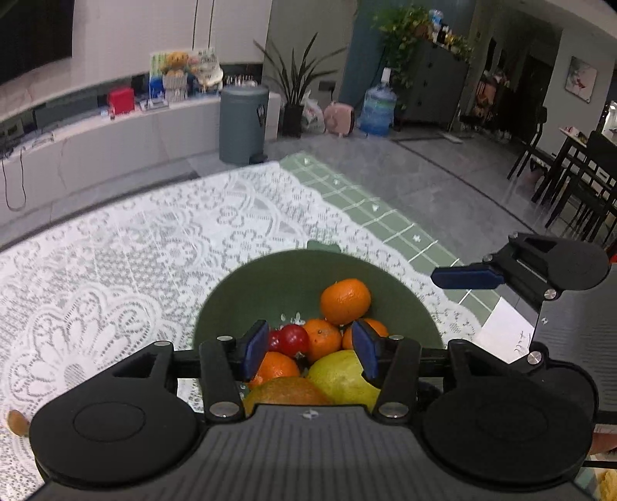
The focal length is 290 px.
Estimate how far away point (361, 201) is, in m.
0.521
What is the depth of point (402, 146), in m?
2.159
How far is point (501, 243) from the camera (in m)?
1.317
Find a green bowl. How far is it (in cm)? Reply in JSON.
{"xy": [285, 284], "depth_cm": 28.3}
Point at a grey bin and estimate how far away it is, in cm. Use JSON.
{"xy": [243, 103], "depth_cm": 123.1}
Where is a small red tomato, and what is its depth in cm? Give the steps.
Position in the image: (294, 341)
Edges: (278, 341), (309, 341)
Span in the image = 309 - 278 = 31 px
True span: about 2.7 cm
Distance from the camera = focal length * true span / span in the image = 290 * 2.7 / 31 = 25.3 cm
